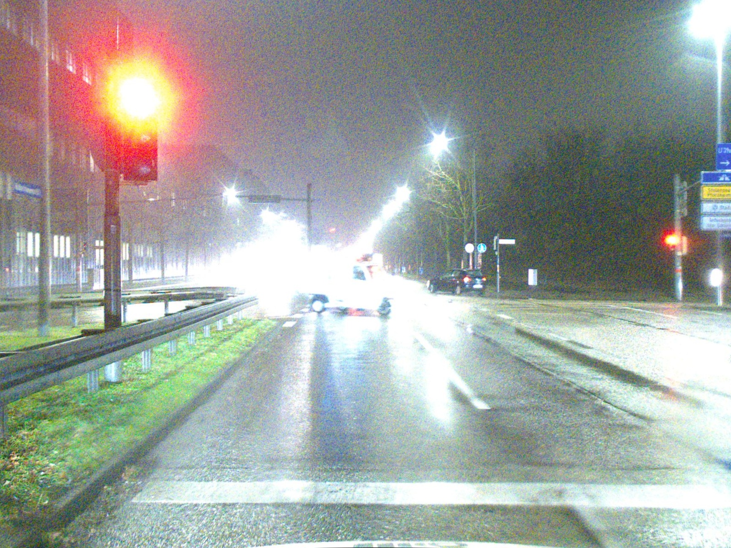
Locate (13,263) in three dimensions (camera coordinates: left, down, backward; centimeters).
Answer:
(2490, -69, -5250)

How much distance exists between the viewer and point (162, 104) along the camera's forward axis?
28.1 feet

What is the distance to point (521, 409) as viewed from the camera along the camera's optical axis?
8.37 meters

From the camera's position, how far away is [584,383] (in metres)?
10.1

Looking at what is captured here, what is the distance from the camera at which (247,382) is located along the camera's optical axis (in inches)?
395

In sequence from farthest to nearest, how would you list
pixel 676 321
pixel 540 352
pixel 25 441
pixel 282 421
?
pixel 676 321, pixel 540 352, pixel 282 421, pixel 25 441

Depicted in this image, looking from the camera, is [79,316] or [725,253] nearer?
[79,316]

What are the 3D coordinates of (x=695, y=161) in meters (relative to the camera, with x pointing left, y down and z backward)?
(-11.68, -3.78, -25.95)

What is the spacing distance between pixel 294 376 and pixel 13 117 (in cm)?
5498

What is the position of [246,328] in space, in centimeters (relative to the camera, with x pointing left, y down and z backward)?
(251, 109, -1555)

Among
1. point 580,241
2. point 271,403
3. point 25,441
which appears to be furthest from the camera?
point 580,241

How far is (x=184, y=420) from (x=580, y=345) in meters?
9.60

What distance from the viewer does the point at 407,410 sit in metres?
8.12

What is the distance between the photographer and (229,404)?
8390 mm

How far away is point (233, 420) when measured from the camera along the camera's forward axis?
7.48 m

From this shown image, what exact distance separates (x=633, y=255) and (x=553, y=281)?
690 centimetres

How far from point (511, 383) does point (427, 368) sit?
60.4 inches

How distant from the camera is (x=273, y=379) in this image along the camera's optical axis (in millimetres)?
10257

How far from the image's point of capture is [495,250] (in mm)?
52718

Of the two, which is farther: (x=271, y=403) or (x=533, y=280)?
(x=533, y=280)

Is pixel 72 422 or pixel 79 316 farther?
pixel 79 316

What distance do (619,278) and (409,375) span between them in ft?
141

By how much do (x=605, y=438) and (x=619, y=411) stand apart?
4.76 ft
